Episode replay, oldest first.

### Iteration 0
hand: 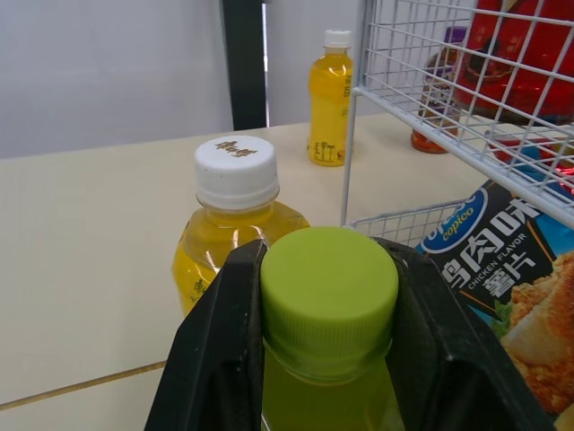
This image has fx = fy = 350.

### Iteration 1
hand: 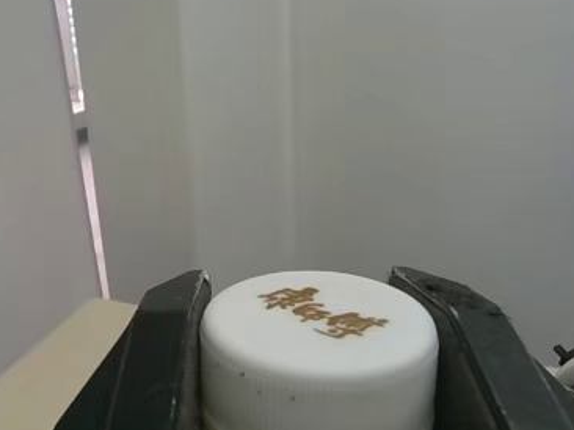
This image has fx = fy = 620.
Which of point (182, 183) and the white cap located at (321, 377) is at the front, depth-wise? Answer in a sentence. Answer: The white cap located at (321, 377) is nearer.
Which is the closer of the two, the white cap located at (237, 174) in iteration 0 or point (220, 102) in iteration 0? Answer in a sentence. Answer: The white cap located at (237, 174) in iteration 0 is closest.
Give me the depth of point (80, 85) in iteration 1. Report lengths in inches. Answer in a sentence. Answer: That's 37.7 inches.
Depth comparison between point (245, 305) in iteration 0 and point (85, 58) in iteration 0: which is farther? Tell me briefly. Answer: Point (85, 58) in iteration 0.
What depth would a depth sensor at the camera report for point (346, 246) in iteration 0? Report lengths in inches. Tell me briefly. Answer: Somewhere near 3.2 inches.
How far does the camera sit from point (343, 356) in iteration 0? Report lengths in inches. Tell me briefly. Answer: 2.8 inches, roughly.
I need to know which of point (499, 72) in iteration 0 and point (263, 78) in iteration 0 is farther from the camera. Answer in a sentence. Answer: Point (263, 78) in iteration 0 is deeper.
